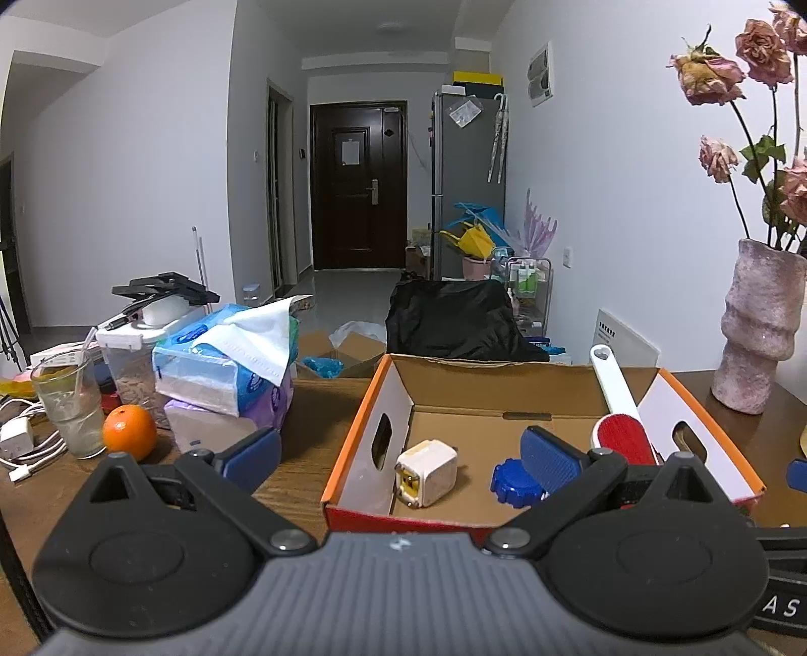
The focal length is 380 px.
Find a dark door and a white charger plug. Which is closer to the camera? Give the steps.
Dark door: at (357, 187), depth ≈ 427.9 cm
White charger plug: at (428, 472), depth ≈ 27.8 cm
Compare the depths: 27.8 < 427.9
Closer: white charger plug
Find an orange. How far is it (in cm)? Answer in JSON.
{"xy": [130, 432], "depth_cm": 29.8}
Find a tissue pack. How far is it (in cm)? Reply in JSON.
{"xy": [221, 368], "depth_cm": 29.2}
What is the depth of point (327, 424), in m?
0.406
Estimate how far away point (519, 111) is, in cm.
215.9
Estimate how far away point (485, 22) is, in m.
2.316
